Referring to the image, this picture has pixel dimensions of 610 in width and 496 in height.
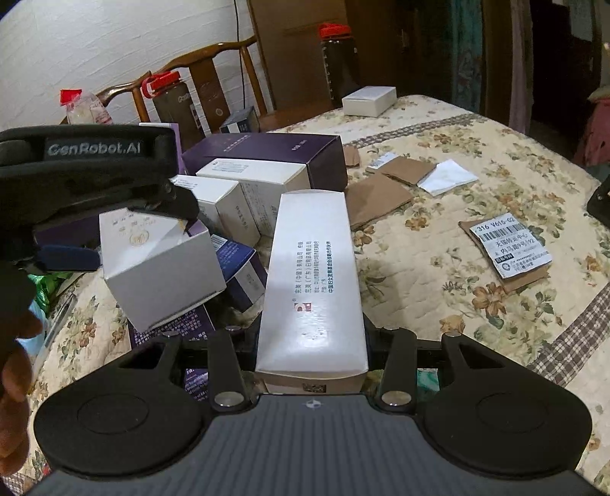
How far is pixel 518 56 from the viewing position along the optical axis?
39.39 inches

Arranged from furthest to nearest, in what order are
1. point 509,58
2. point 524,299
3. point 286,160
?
point 509,58 > point 286,160 > point 524,299

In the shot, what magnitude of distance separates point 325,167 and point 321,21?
0.708 m

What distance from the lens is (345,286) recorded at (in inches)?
4.38

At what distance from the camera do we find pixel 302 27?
74.7 cm

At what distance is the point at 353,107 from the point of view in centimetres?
42.9

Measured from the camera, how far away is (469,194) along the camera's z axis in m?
0.242

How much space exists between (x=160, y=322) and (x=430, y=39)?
1.002 meters

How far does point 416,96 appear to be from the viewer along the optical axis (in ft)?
1.598

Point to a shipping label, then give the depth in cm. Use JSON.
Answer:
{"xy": [507, 244], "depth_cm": 18.3}

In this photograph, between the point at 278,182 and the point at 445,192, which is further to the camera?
the point at 445,192

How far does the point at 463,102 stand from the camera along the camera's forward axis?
894 mm

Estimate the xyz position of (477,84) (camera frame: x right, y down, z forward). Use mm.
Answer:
(645, -640, 855)

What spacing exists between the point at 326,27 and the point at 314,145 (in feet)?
1.158

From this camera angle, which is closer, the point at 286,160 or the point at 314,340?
the point at 314,340

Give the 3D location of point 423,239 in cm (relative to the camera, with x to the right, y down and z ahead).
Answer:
(8.6, -0.6, 21.4)

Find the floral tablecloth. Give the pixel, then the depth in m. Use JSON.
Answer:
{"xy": [457, 305], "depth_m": 0.167}

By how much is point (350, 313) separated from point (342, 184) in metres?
0.177

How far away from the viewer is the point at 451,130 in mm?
350
